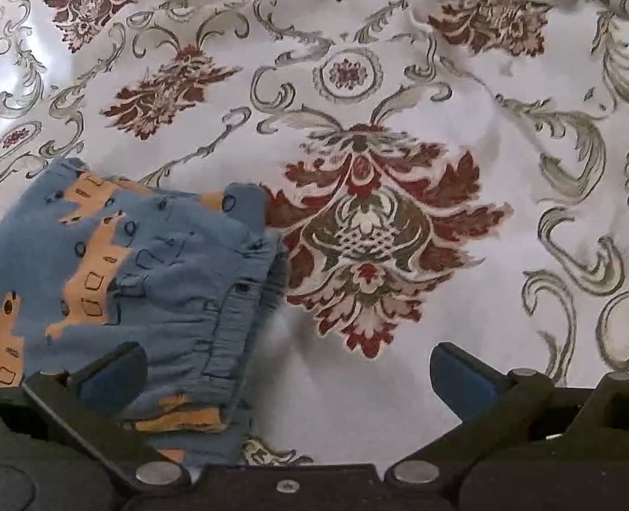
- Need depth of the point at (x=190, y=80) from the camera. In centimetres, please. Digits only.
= 43.5
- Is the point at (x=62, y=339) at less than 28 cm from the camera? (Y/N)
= Y
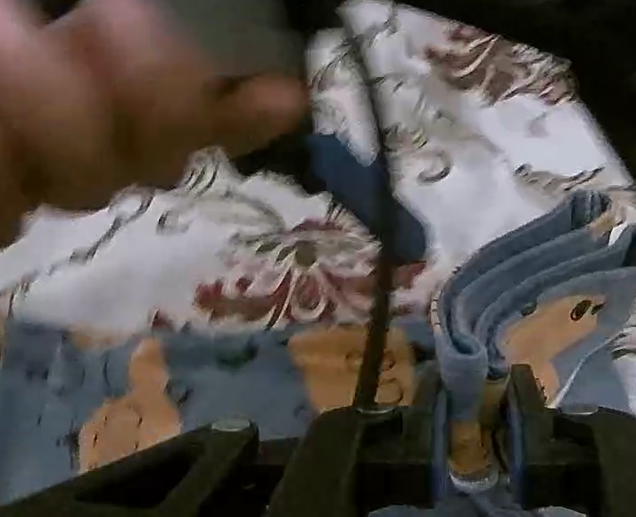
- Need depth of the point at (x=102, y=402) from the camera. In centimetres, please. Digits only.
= 25.9
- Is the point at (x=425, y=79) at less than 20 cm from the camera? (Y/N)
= N
